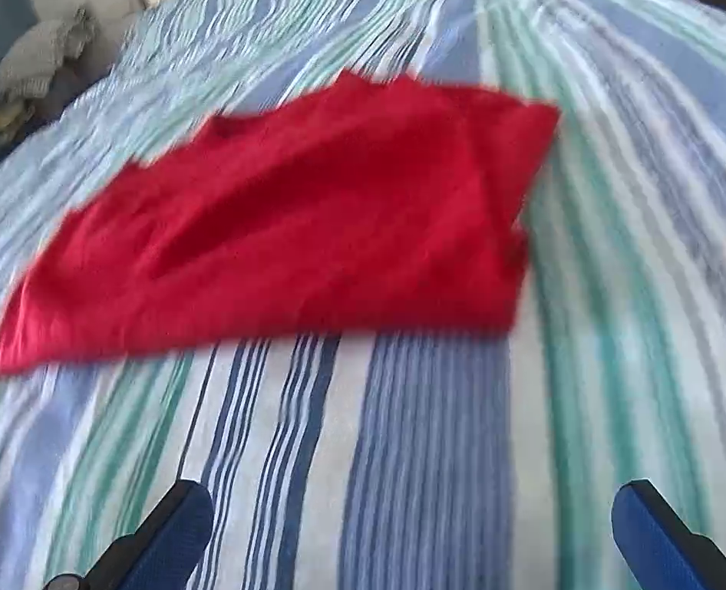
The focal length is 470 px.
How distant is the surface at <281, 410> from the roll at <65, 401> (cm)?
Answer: roll not visible
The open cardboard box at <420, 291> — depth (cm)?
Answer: not in this picture
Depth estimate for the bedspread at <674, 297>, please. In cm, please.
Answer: 16.7 cm
